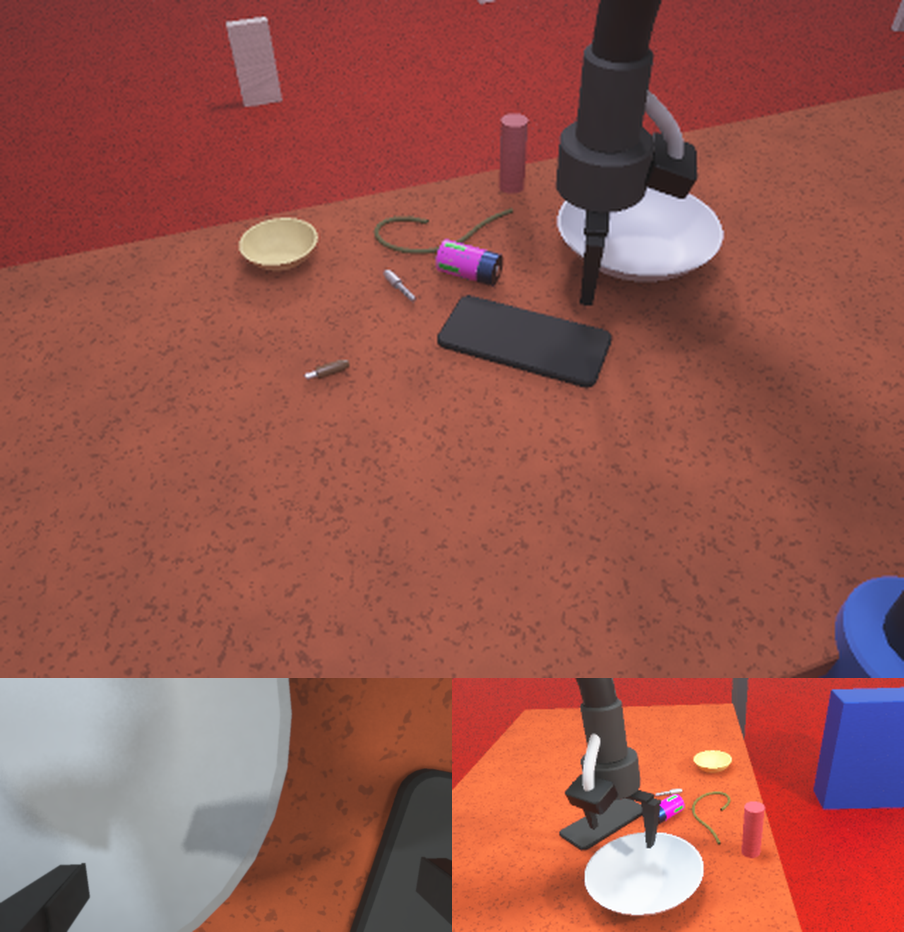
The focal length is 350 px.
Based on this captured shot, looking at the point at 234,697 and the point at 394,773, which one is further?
the point at 394,773

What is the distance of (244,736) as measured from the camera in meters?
0.107

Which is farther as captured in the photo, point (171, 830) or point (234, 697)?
point (171, 830)

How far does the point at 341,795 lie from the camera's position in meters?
0.137

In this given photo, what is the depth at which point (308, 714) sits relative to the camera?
5.06 inches

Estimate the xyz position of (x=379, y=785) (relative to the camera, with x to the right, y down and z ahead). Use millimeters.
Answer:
(60, -8, 136)

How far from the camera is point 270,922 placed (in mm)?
153

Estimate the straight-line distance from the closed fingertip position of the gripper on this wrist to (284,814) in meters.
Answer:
0.039

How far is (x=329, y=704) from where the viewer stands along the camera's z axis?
12.7 centimetres

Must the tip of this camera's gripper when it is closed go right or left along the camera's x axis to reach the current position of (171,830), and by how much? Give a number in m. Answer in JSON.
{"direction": "left", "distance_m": 0.029}

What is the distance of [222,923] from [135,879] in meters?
0.047

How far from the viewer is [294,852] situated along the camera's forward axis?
0.471 ft

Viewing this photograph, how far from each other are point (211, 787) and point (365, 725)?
0.062 metres

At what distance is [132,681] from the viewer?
122 millimetres

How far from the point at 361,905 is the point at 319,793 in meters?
0.051

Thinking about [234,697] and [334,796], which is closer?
[234,697]

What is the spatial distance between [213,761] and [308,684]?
45 mm

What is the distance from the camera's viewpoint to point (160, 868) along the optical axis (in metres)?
0.126

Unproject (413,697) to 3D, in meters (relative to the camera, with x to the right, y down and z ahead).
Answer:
(0.068, -0.039, 0.127)

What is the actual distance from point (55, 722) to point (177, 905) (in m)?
0.078

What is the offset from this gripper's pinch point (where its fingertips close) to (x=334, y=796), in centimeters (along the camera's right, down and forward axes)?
(3.4, -2.5, 2.9)

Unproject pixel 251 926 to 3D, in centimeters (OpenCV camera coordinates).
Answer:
(1.1, 5.3, 15.3)

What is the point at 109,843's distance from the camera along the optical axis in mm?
136
